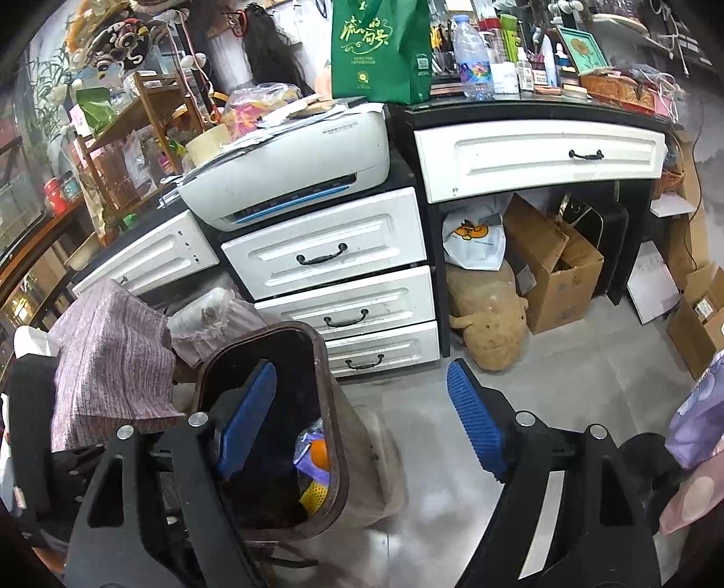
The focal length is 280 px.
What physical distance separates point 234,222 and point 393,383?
2.197 ft

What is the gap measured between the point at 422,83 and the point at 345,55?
17.0cm

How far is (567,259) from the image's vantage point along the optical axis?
2.358 ft

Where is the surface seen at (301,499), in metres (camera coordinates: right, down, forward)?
(-0.127, 0.420, 0.444)

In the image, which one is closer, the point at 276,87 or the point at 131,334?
the point at 131,334

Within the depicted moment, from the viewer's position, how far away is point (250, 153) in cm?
39.3

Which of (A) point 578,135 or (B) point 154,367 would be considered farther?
(A) point 578,135

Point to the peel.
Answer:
[320, 453]

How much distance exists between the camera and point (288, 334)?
40.3cm

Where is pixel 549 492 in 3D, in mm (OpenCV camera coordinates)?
(485, 521, 462)

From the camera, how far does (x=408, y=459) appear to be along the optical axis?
2.197ft

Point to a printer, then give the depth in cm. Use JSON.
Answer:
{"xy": [290, 158], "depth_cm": 40.9}

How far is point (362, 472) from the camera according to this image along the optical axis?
1.158 ft

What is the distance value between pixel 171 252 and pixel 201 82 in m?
0.528

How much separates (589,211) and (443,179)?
0.606 meters

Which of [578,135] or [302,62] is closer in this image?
[578,135]

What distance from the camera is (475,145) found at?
43.1cm

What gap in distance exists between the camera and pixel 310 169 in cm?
43.1

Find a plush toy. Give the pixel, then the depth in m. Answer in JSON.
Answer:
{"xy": [489, 312], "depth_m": 0.710}

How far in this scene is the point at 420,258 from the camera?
595mm
